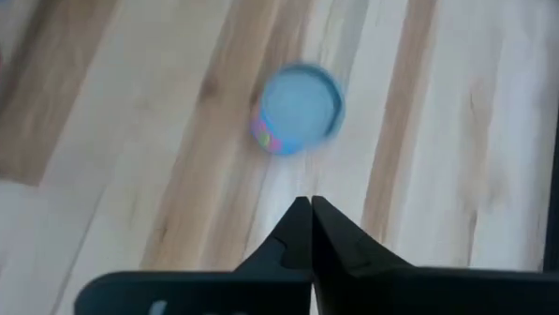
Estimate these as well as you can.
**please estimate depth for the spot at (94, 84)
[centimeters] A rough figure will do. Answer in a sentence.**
Looking through the camera, the spot at (94, 84) is about 24 centimetres away.

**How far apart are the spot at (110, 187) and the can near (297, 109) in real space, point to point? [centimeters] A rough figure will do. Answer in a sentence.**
Measured in 3D, the distance from the spot at (110, 187) to the can near (297, 109) is 16 centimetres.

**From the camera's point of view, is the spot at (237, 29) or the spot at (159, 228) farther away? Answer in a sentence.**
For the spot at (159, 228) versus the spot at (237, 29), the deeper object is the spot at (237, 29).

